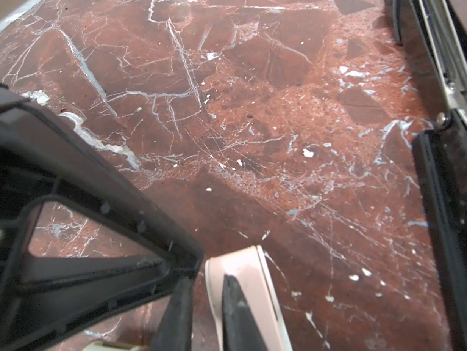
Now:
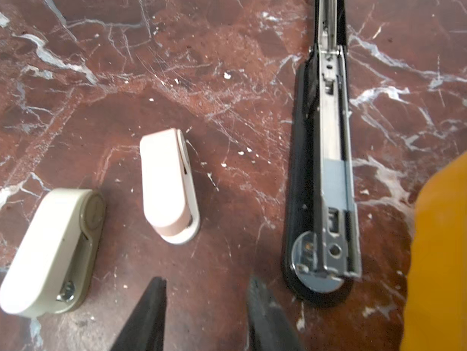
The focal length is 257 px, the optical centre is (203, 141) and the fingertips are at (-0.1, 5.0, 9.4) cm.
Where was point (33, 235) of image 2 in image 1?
out of view
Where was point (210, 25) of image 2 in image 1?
[273, 88]
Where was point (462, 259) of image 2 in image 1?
out of view
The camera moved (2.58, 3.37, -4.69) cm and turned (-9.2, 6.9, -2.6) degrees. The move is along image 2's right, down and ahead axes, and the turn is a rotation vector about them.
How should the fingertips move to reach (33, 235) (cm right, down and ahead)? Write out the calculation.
Match in image 1: out of view, so can't triangulate
Estimated depth ≈ 13.7 cm
Right of the camera ≈ -9.1 cm
Down from the camera ≈ 4.7 cm
From the fingertips = (right, down, depth) - fingertips = (-9.1, 4.7, 13.7) - (-0.1, 5.0, 9.4) = (-9.0, -0.3, 4.3) cm
Is that point where the fingertips would close? no
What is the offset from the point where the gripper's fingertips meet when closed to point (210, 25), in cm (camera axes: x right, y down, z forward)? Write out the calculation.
Match in image 1: (273, 88)
Lens distortion: small
Without the rotation = (273, 88) rotated by (9.2, -6.9, 2.6) degrees = (246, 48)
Shift in x = 246 - 210 = 36 px
Pixels from centre = 246 - 203 = 43 px
Depth = (focal length × move right - pixels from centre × move ahead) / shift = (257 × 2.58 - 43 × (-4.69)) / 36 = (663.06 - (-201.67)) / 36 = 864.73 / 36 = 24.0 cm
Right of the camera ≈ 0.6 cm
Down from the camera ≈ -10.2 cm
From the fingertips = (right, down, depth) - fingertips = (0.6, -10.2, 24.0) - (-0.1, 5.0, 9.4) = (0.7, -15.2, 14.6) cm
Is that point where the fingertips would close? no
